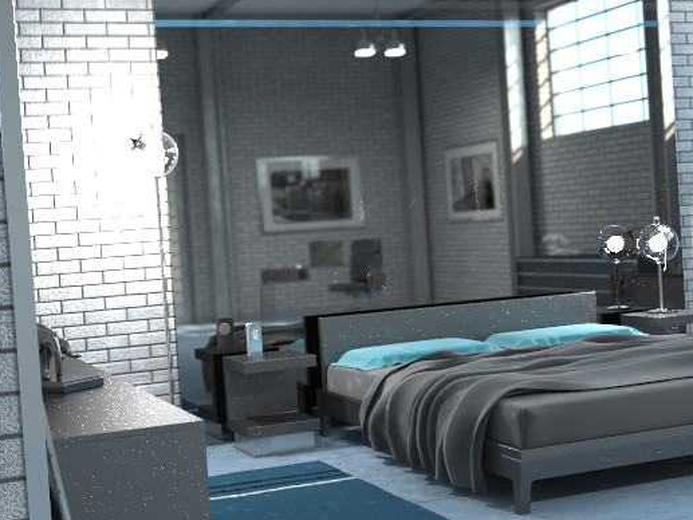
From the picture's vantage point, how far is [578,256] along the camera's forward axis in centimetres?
750

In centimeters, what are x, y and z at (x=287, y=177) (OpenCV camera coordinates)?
(-34, -47, 677)

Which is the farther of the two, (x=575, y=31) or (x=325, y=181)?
(x=575, y=31)

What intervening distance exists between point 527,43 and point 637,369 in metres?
2.74

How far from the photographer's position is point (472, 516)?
470 centimetres

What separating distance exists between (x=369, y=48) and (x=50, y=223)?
209 centimetres

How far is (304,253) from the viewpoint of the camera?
6.81 meters

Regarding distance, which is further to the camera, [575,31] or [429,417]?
[575,31]

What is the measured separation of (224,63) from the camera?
6625mm

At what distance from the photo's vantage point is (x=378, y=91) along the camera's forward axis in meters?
6.98

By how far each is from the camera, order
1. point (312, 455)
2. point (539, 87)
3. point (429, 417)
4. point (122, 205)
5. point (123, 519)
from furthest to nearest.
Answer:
point (539, 87)
point (122, 205)
point (312, 455)
point (429, 417)
point (123, 519)

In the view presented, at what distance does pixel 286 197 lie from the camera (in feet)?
22.2

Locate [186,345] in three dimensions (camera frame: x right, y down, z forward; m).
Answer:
(-0.88, 0.47, 6.55)

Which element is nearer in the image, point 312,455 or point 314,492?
point 314,492

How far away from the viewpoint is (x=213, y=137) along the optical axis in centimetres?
660

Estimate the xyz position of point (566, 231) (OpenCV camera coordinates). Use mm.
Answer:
(1378, -181, 7462)

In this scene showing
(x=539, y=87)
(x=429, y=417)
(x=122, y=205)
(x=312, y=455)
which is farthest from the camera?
(x=539, y=87)

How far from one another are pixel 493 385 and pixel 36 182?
2.82m

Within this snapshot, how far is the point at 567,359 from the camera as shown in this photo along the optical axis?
5550 millimetres

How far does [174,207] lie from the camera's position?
652 centimetres

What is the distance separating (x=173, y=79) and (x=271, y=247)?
3.54ft

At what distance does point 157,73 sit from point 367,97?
1245 mm

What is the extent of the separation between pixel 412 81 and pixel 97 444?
14.3ft
